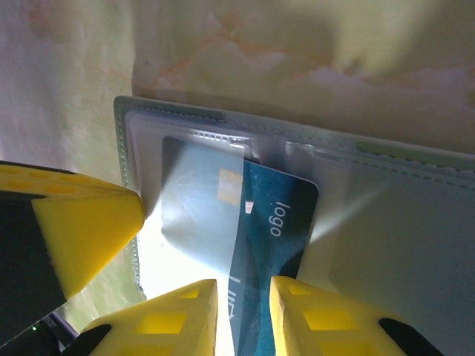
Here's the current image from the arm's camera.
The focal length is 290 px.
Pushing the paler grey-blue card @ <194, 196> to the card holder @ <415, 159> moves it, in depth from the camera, closer
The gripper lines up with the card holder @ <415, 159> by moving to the right.
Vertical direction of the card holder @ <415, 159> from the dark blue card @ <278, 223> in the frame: up
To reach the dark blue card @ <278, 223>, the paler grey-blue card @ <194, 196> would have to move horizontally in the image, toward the right.
